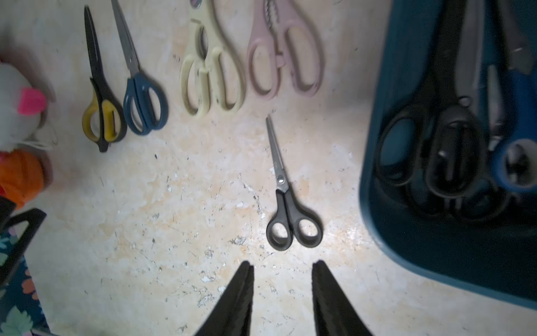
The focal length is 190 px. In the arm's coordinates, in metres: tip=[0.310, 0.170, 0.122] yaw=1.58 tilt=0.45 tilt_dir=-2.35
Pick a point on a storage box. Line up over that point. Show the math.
Storage box: at (435, 256)
Where the gripper would land: (307, 199)
Error right in the picture: about 0.094 m
Error up in the picture: about -0.011 m
Picture right, in the arm's axes = (cos(yaw), sin(yaw)) = (cos(1.58), sin(1.58)) = (-0.009, 1.000)
Picture up, in the arm's axes = (-sin(yaw), cos(yaw)) = (-1.000, -0.009)
Move = error right * picture right + error up * picture up = 0.094 * (-0.009, 1.000) + (-0.011) * (-1.000, -0.009) = (0.010, 0.094) m
New position = tip + move = (0.310, 0.170) + (0.010, 0.094) = (0.320, 0.264) m
Length of the move = sqrt(0.010^2 + 0.094^2) = 0.095 m
Lined up before moving (within 0.02 m)? 0.095 >= 0.02, so no
